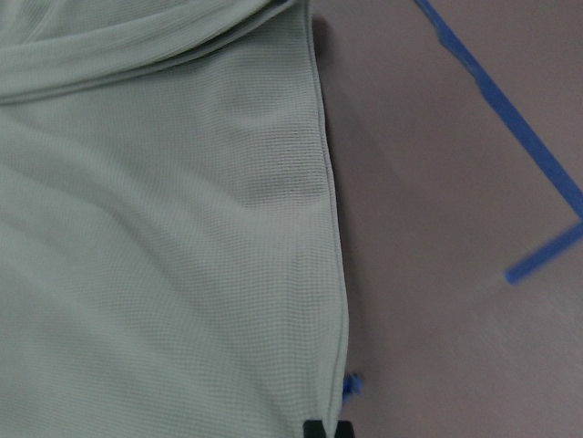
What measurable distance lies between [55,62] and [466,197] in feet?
0.948

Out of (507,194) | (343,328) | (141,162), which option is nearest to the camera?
(343,328)

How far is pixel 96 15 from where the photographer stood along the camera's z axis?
0.286 m

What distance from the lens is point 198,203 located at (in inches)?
10.93

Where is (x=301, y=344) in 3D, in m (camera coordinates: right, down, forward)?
(0.004, 0.064, 0.212)

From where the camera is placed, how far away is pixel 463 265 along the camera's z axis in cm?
25.8

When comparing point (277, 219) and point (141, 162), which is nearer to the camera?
point (277, 219)

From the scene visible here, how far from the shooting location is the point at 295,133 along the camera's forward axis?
26.5 centimetres

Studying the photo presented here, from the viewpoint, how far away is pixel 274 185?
0.872 ft

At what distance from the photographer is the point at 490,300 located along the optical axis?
25.6 cm

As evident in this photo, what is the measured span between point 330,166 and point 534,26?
0.144 metres

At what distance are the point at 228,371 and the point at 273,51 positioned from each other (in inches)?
7.71

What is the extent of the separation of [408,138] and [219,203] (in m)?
0.126

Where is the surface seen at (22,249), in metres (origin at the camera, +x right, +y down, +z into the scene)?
(-0.193, 0.023, 0.299)

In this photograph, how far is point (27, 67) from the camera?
0.965 feet

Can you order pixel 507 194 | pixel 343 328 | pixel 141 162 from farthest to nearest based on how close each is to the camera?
pixel 141 162, pixel 507 194, pixel 343 328

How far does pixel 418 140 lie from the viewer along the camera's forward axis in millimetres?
259

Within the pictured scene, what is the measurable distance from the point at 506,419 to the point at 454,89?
0.204 m

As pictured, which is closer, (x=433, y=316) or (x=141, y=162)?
(x=433, y=316)

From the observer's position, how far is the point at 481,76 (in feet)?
0.826

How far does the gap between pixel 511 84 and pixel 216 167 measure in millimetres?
187

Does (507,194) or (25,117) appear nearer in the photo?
(507,194)

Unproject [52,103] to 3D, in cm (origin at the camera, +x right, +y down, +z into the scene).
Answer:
(-16.7, -7.9, 29.2)
